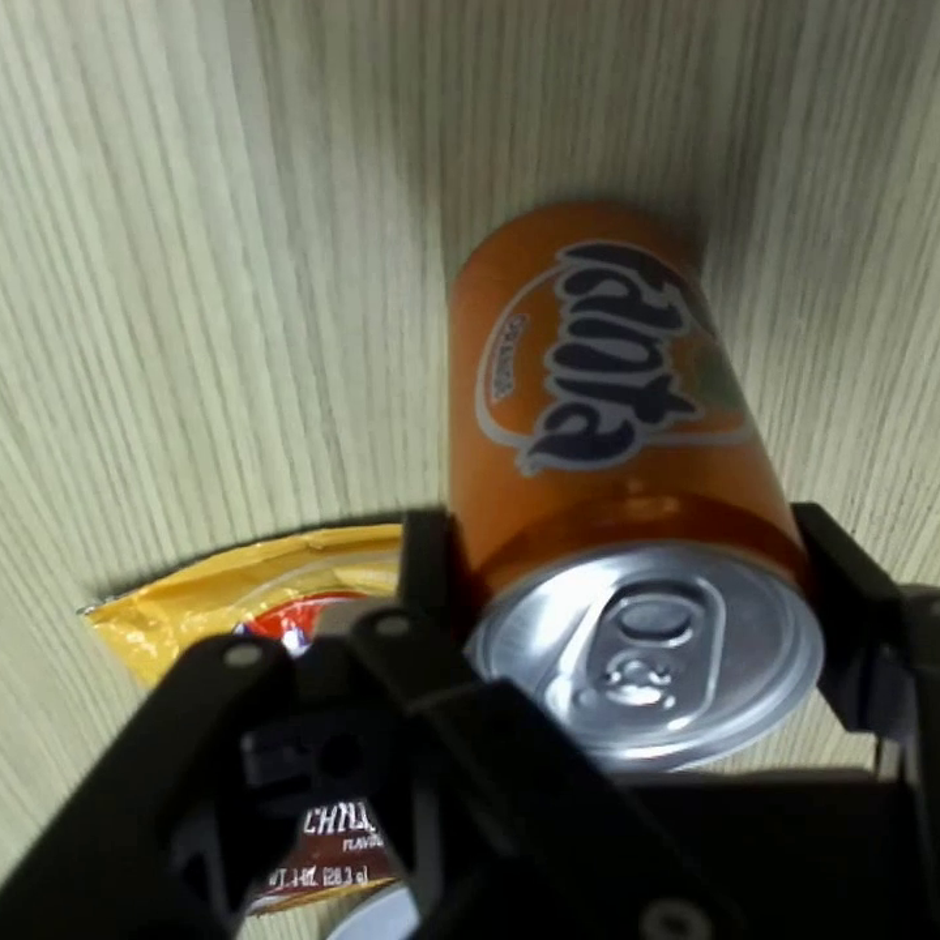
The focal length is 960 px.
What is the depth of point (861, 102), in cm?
19.1
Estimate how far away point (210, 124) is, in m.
0.195
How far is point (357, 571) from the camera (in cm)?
26.0
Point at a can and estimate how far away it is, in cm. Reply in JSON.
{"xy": [623, 524], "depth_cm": 13.2}
